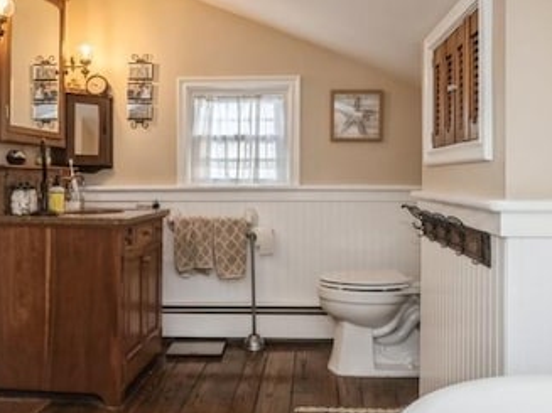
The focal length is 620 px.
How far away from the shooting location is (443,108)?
2.40 meters

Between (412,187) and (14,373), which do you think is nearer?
(14,373)

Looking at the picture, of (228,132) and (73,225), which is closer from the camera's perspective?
(73,225)

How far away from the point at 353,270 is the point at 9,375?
1.88m

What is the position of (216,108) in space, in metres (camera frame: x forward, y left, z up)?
(3.87, 0.37, 0.62)

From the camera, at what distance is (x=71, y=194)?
355cm

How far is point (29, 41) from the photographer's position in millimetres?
3020

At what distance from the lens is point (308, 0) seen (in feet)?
9.17

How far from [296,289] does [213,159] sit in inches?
37.9

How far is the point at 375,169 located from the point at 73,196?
1.83 metres

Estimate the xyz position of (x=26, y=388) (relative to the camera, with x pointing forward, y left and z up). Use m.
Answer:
(2.78, 1.13, -0.82)

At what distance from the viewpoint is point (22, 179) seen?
2989 millimetres

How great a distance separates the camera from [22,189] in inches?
114

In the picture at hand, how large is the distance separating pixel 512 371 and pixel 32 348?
6.72 feet

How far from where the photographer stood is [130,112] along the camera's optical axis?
150 inches

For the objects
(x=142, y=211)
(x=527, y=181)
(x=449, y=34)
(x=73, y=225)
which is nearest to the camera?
(x=527, y=181)

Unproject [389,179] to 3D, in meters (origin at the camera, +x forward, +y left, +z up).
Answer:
(3.85, -0.70, 0.17)

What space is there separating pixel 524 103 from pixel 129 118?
2.73m

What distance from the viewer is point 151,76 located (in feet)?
12.5

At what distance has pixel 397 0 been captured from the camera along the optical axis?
2.36m

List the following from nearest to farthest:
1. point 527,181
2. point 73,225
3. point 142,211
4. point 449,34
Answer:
1. point 527,181
2. point 449,34
3. point 73,225
4. point 142,211

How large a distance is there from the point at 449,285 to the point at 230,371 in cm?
150

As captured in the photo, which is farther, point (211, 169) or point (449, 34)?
point (211, 169)
